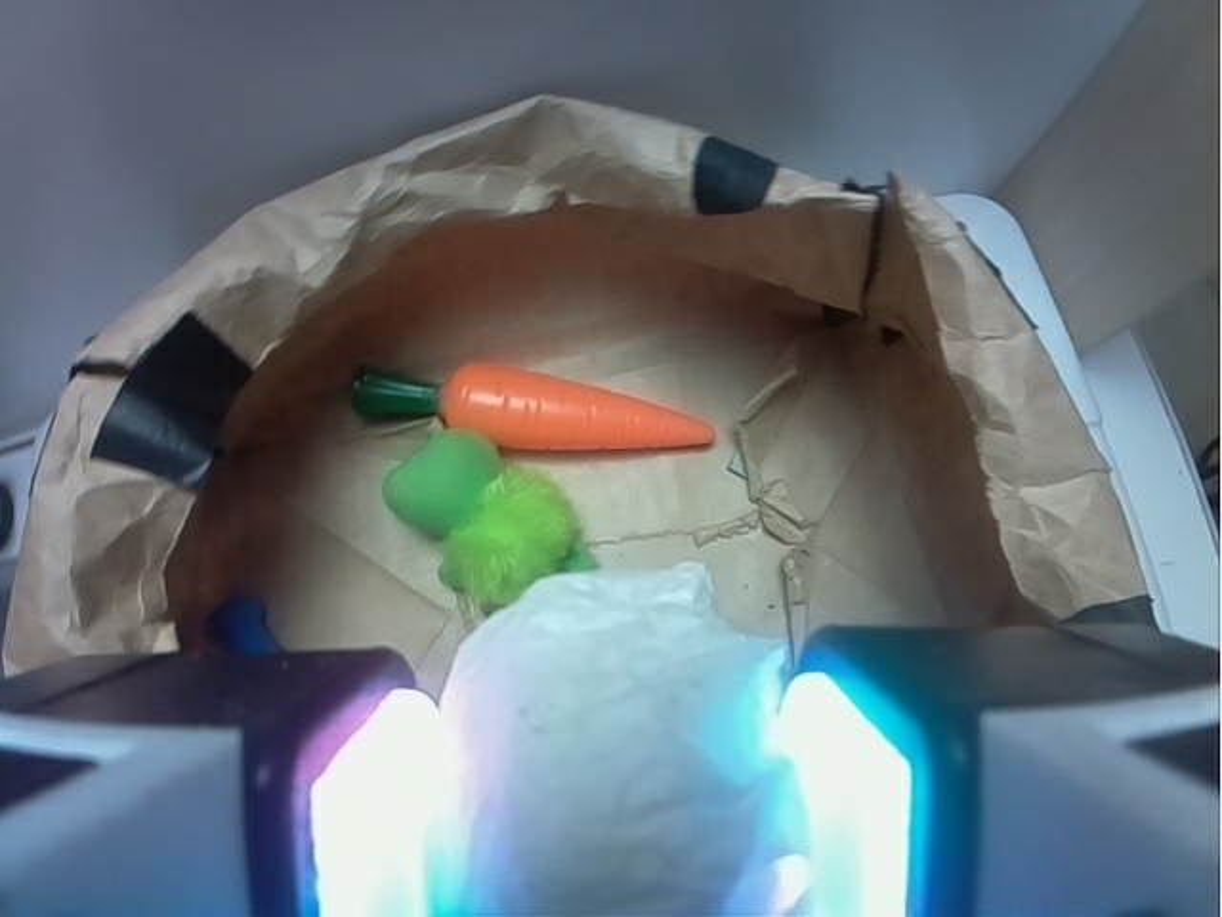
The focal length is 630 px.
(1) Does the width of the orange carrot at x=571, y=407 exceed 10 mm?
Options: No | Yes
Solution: Yes
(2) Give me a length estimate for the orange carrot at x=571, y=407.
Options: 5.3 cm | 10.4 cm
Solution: 10.4 cm
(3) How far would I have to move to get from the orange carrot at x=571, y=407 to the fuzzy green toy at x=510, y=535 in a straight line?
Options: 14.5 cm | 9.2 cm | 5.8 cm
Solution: 5.8 cm
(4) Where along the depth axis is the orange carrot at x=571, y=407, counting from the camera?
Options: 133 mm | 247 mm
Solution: 247 mm
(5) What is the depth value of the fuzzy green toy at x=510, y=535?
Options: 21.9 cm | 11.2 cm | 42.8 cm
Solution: 21.9 cm
